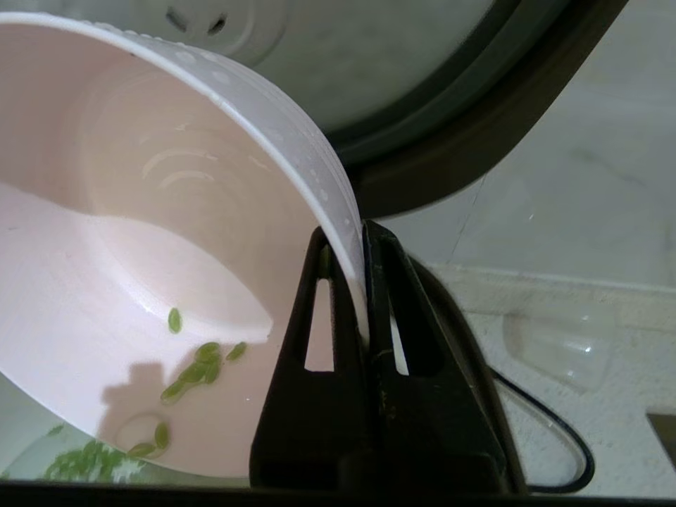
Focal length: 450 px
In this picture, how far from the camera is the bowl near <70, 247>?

18.7 cm

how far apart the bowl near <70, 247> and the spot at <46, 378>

5.5 cm

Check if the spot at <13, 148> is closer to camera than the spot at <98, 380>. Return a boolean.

True

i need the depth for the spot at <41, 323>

17.4 cm

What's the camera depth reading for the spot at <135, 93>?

16.0 cm

